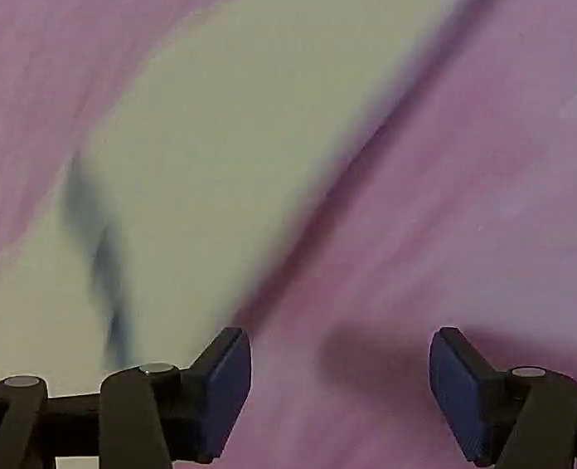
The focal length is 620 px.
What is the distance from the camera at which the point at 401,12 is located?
18.3 centimetres

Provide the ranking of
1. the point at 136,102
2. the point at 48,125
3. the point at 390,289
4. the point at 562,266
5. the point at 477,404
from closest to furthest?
1. the point at 477,404
2. the point at 562,266
3. the point at 390,289
4. the point at 136,102
5. the point at 48,125

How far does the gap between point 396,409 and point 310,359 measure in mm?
30

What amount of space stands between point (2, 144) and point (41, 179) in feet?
0.190

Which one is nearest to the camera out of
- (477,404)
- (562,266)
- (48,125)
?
(477,404)

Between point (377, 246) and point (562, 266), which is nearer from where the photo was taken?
point (562, 266)

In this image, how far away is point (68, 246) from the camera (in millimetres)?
257

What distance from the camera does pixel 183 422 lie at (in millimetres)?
99

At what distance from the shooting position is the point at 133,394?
0.092 metres

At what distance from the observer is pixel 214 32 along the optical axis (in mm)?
233

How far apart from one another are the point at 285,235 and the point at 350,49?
63 mm

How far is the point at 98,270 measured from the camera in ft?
0.790

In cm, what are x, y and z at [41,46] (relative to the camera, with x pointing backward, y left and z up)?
(-31.6, 14.0, 10.3)

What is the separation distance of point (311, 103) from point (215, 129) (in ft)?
0.135

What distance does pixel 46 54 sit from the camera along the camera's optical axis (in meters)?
0.311

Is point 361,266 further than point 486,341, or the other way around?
point 361,266

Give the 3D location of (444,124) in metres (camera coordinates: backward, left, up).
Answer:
(-0.166, -0.043, 0.030)

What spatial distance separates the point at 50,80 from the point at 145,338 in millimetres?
162

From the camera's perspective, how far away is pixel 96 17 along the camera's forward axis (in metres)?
0.289

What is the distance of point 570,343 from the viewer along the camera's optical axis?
133mm

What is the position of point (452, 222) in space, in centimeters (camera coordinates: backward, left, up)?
(-15.8, -4.3, 0.3)

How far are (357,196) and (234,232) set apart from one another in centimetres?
4.7

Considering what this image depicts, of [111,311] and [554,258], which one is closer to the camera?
[554,258]
